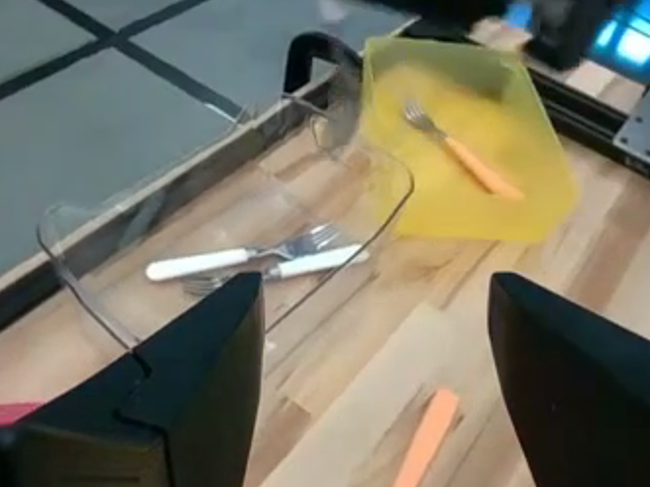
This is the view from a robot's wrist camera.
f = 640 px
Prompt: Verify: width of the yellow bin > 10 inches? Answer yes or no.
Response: no

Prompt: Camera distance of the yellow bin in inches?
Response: 30.9

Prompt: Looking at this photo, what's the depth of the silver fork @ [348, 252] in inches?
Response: 22.8

